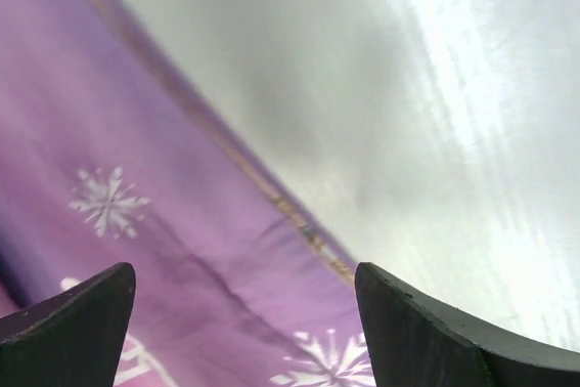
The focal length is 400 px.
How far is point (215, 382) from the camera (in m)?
0.239
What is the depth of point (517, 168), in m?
0.149
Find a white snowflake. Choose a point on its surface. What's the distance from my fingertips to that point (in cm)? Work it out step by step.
Where the fingertips would meet: at (243, 271), depth ≈ 14.9 cm
White snowflake: at (114, 210), depth ≈ 18.1 cm
Ahead = object depth − fingertip depth = 18.1 − 14.9 = 3.2 cm
Right of the fingertips ≈ -5.9 cm
Down from the fingertips ≈ -2.3 cm
Total distance = √(ahead² + right² + down²) = √(3.2² + (-5.9)² + (-2.3)²) = 7.1 cm
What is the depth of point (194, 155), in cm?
16.4
